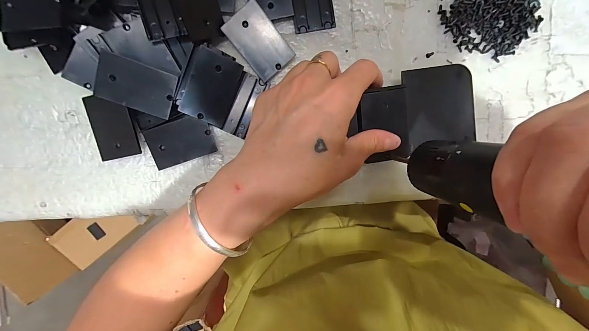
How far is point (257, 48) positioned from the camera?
0.680ft

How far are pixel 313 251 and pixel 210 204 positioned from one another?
16.6cm

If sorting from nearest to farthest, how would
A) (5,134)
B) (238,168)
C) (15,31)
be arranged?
(238,168), (15,31), (5,134)

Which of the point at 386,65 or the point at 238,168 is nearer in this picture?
the point at 238,168

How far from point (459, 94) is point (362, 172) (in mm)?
104

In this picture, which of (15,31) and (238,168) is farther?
(15,31)

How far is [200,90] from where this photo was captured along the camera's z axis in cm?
20.4

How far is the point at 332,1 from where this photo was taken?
0.214 metres

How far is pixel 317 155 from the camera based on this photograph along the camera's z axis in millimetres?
144

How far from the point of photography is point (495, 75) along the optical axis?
0.748ft

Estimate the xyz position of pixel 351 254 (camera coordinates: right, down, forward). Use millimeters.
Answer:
(63, 99, 274)

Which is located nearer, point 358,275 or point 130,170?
point 358,275

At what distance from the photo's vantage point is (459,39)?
0.222m

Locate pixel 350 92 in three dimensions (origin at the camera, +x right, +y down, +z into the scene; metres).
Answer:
(0.035, -0.045, 0.153)

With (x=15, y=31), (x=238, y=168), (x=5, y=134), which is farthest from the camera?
(x=5, y=134)

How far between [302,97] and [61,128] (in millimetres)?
220

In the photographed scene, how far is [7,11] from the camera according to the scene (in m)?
0.188

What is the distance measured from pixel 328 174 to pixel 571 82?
0.264m

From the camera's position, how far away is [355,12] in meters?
0.217

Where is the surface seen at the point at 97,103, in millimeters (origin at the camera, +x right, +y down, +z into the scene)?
(-163, -51, 205)

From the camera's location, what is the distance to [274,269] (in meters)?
0.248

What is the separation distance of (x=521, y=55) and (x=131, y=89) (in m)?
0.340

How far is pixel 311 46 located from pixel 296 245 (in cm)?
20.6
